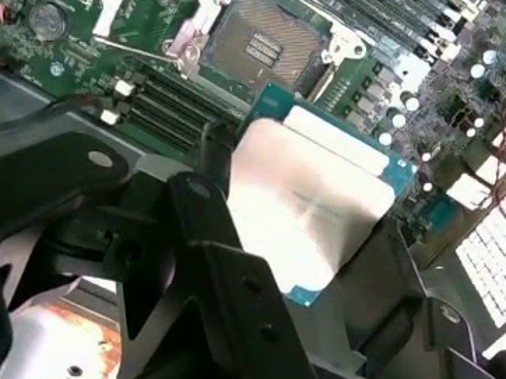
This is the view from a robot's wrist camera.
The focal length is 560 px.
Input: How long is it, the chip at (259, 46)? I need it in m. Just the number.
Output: 0.065
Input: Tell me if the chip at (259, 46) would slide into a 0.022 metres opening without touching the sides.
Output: no
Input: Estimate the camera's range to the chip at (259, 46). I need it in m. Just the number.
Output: 0.318
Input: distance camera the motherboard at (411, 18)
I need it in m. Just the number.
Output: 0.308
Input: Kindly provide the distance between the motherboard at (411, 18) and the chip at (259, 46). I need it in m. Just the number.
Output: 0.087
